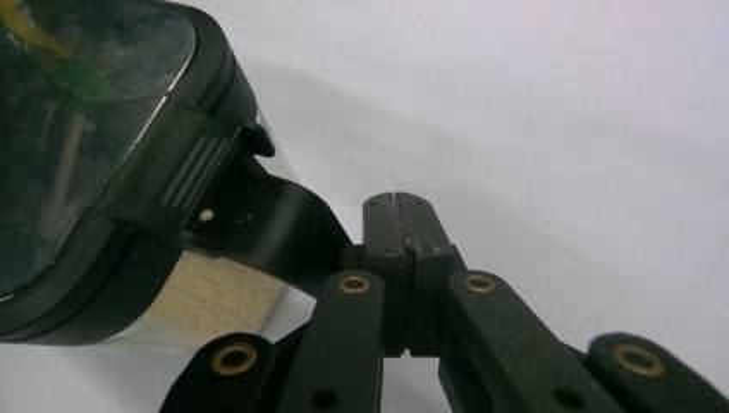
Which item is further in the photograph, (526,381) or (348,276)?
(348,276)

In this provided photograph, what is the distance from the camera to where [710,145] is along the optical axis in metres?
0.144

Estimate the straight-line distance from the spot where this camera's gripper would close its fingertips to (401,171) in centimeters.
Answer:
5.1

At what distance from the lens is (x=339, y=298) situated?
6.5 centimetres

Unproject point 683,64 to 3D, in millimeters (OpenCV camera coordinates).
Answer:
(139, -61, 161)

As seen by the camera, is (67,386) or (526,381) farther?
(67,386)

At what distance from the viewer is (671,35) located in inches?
6.64

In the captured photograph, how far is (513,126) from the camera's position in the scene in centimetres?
16.0

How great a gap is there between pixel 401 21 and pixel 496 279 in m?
0.166

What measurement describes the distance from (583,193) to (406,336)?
0.339 ft

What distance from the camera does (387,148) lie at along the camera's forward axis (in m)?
0.164

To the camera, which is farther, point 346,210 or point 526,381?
point 346,210

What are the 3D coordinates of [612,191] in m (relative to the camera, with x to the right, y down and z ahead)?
(0.095, -0.005, 0.142)

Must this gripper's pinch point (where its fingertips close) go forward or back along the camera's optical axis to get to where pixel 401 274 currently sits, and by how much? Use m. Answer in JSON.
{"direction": "back", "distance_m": 0.034}

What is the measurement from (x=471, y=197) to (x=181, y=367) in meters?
0.124

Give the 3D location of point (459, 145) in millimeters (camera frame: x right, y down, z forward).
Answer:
(41, -26, 160)

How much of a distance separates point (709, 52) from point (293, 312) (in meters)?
0.206

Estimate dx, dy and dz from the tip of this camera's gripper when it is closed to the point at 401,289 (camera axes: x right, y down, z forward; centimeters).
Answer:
(-0.1, 1.1, -3.4)

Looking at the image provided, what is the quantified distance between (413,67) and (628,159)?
100mm

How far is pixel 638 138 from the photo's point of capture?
5.89 inches

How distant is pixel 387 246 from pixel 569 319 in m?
0.084

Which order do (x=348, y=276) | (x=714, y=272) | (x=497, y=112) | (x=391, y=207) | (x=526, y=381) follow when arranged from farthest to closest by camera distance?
1. (x=497, y=112)
2. (x=714, y=272)
3. (x=391, y=207)
4. (x=348, y=276)
5. (x=526, y=381)

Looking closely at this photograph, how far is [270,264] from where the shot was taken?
0.073 m

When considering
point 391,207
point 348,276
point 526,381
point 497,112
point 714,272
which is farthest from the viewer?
point 497,112

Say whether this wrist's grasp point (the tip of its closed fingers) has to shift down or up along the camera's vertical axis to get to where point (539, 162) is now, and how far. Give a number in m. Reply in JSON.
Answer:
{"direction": "up", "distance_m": 0.024}

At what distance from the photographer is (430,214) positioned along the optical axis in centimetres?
9.3

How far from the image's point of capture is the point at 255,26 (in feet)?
0.684
